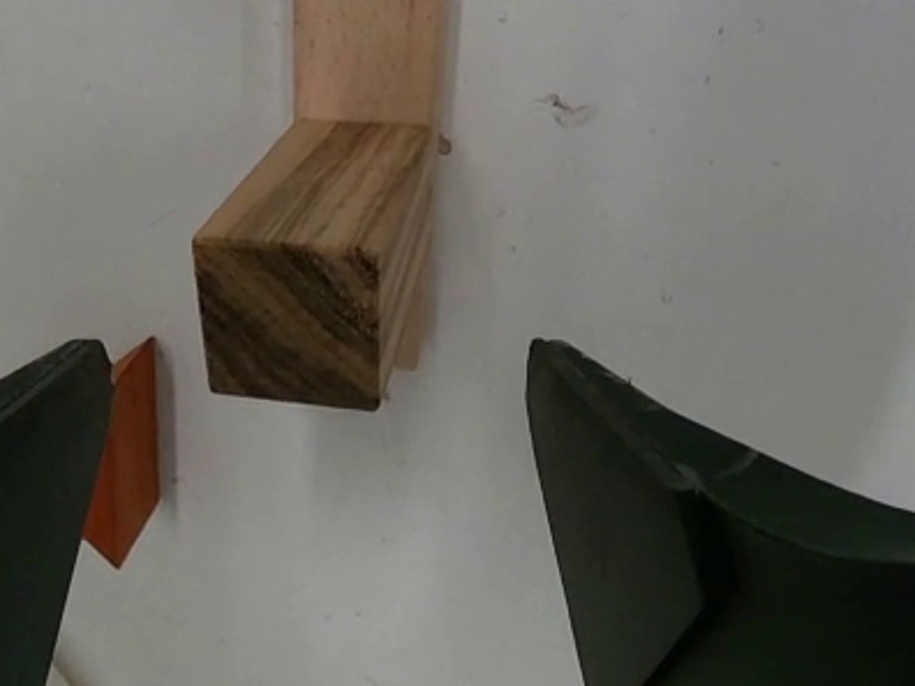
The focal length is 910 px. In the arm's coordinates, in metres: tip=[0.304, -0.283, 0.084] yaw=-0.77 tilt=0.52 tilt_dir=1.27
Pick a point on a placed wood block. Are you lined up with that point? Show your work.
Placed wood block: at (306, 273)
Where the gripper would land: (310, 360)
Offset right in the image: about 0.002 m
Offset up in the image: about 0.018 m
Image right, in the arm's axes = (cos(yaw), sin(yaw)) = (cos(-0.77), sin(-0.77)) = (0.718, -0.696)
Image up, in the arm's axes = (-sin(yaw), cos(yaw)) = (0.696, 0.718)
Move = offset right * image right + offset up * image up = 0.002 * (0.718, -0.696) + 0.018 * (0.696, 0.718) = (0.014, 0.012) m
Target = tip + move = (0.304, -0.283) + (0.014, 0.012) = (0.318, -0.271) m
Length of the move = sqrt(0.014^2 + 0.012^2) = 0.018 m
Lined up (within 0.02 m)? 0.018 < 0.02, so yes
